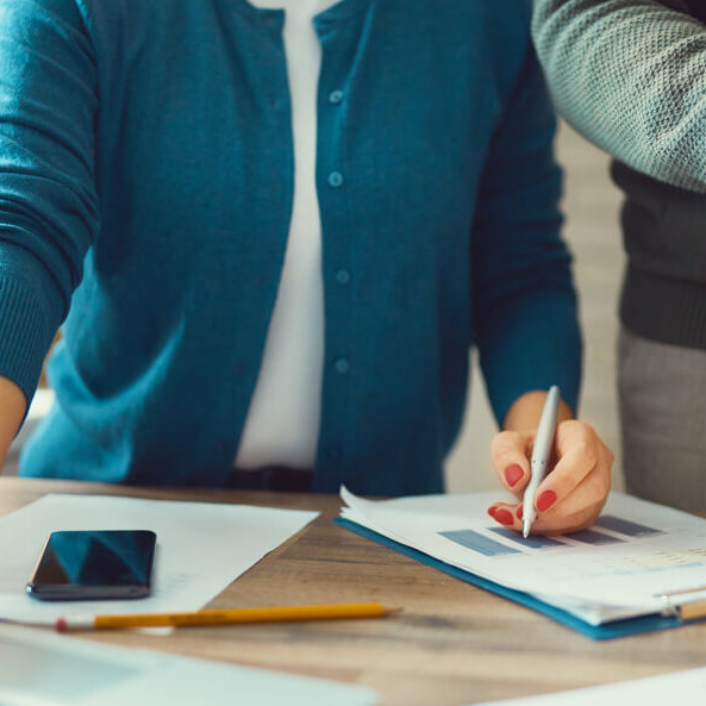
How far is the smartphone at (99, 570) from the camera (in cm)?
77.7
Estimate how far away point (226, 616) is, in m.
0.706
